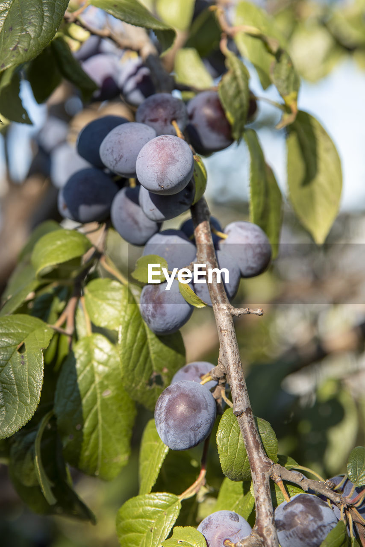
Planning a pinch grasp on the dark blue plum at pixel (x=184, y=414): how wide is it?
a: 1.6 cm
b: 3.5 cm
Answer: b
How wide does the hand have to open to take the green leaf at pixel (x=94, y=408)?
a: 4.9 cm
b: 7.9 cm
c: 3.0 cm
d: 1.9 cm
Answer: a
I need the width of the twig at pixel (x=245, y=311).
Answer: 0.3 cm
